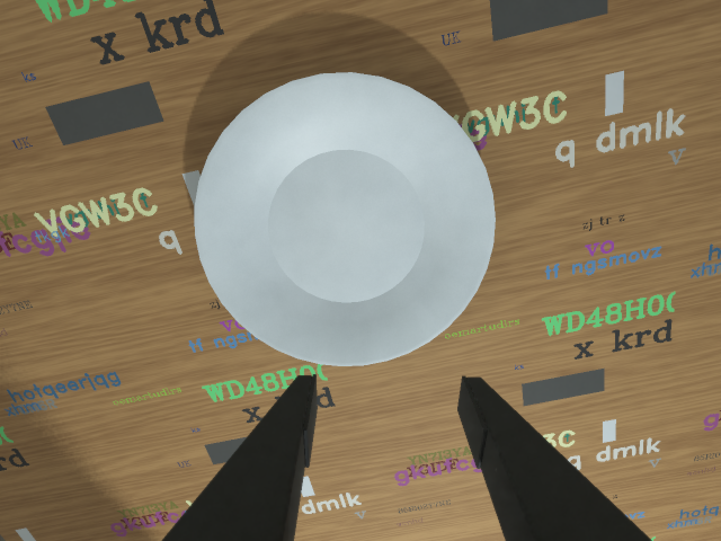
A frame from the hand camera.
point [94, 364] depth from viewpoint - 10.5 inches
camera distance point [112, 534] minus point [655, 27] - 4.9 inches
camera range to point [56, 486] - 12.0 inches
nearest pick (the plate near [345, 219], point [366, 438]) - the plate near [345, 219]
